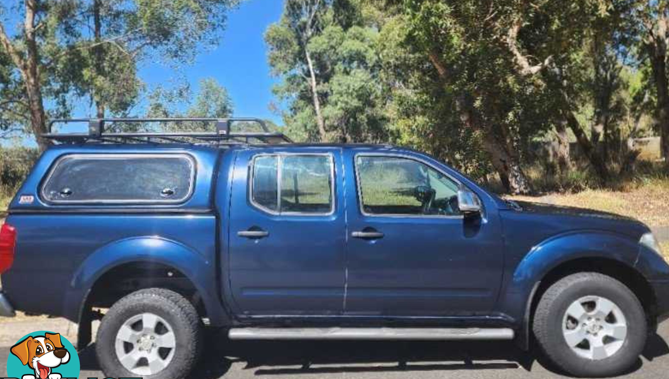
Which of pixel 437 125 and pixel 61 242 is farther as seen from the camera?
pixel 437 125

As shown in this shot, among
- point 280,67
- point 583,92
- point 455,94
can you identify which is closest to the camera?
point 455,94

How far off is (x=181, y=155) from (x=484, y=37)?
9.19 meters

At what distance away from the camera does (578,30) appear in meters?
12.3

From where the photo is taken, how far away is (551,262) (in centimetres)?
439

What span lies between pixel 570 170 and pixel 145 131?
1546cm

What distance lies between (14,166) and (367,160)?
69.5 ft

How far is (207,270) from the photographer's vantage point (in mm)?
4422

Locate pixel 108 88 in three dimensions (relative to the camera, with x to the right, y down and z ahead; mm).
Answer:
(-5980, -2687, 15657)

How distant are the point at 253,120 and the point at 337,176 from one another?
39.6 inches

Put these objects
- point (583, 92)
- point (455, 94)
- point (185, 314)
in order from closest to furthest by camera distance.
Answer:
point (185, 314)
point (455, 94)
point (583, 92)

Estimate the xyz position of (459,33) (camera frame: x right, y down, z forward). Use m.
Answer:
(2.55, -3.19, 11.90)

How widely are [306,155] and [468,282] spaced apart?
162cm

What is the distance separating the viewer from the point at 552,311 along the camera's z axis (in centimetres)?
439

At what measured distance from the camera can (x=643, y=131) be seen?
32686 mm

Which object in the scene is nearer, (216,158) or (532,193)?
(216,158)

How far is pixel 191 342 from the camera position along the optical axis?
14.4 ft

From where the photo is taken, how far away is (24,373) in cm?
479

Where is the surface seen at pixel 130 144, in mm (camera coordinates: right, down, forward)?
(-1672, -366, 4855)

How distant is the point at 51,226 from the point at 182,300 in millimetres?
1130

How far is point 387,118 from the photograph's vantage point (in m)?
29.3

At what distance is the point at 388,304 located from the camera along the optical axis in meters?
4.45

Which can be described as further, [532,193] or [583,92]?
[583,92]
